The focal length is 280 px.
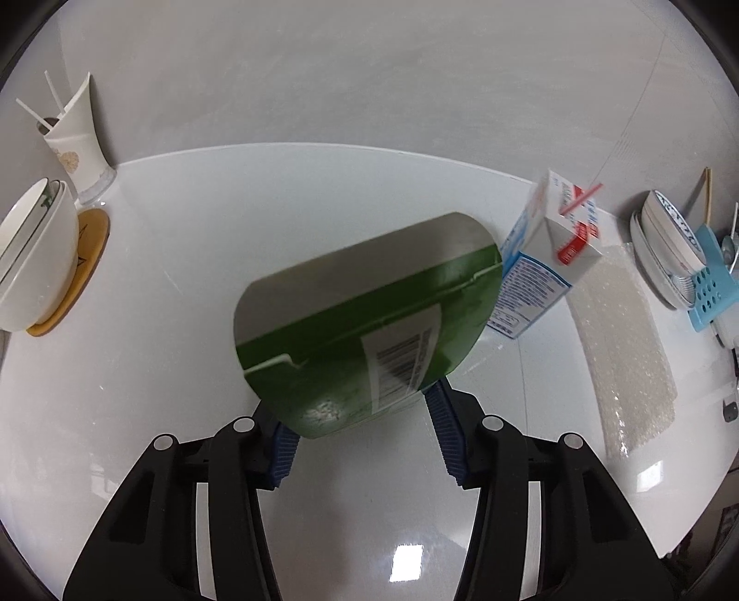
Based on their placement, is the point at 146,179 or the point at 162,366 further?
the point at 146,179

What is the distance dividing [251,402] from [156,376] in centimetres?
7.9

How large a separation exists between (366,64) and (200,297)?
269 millimetres

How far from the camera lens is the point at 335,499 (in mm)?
137

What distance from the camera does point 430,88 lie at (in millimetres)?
230

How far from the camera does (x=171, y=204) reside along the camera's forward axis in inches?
9.49

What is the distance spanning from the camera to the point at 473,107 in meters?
0.24

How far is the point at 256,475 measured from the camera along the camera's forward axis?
2.42 inches

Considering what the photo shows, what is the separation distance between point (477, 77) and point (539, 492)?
37.3 cm

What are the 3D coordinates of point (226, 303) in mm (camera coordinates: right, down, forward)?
(-104, 0, 192)

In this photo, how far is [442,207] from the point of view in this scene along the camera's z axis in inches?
10.35

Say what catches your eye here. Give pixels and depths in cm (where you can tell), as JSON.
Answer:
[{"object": "green cardboard box", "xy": [365, 324], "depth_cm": 4.7}, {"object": "white cup", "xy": [78, 147]}, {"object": "white table", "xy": [184, 230], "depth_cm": 22.4}, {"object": "wooden coaster", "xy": [88, 260]}]

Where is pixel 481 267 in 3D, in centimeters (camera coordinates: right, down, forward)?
(2.1, -0.7, 5.0)

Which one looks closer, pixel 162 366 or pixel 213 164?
pixel 162 366

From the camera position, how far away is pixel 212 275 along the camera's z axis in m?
0.20

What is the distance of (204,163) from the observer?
0.28 metres

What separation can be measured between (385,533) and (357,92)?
37.9 centimetres

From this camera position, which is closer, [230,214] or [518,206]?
[230,214]
